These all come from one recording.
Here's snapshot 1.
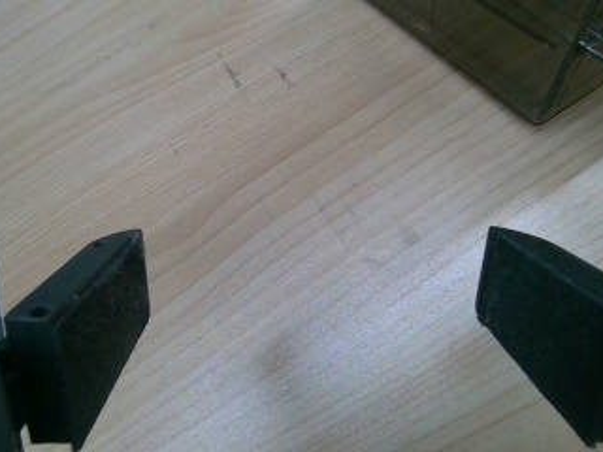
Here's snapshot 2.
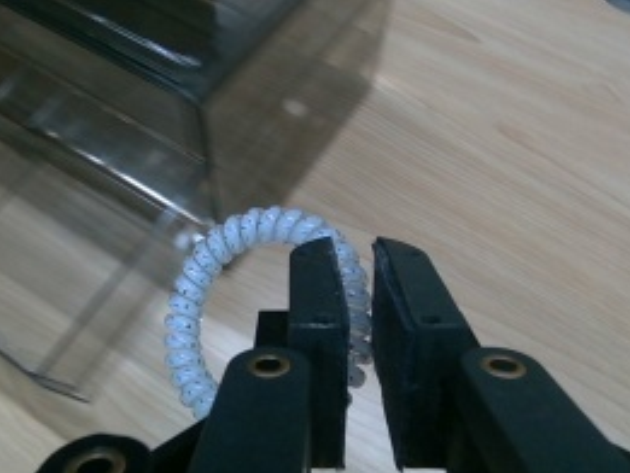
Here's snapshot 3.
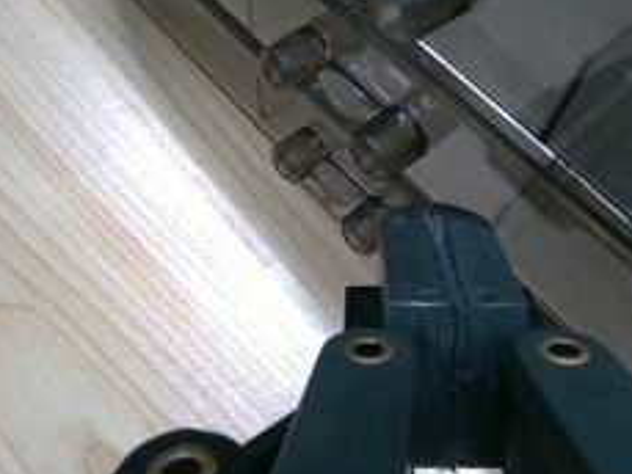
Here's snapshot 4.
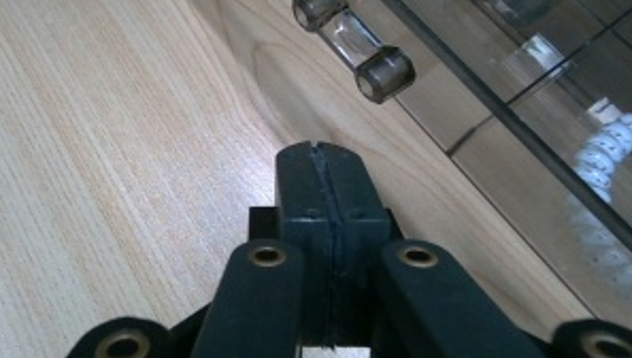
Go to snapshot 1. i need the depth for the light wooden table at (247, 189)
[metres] 0.174
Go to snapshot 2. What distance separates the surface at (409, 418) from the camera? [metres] 0.076
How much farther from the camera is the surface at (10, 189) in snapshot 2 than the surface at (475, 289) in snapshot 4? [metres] 0.177
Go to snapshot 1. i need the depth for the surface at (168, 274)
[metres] 0.165
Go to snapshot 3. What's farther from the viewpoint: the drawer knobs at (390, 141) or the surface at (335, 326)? surface at (335, 326)
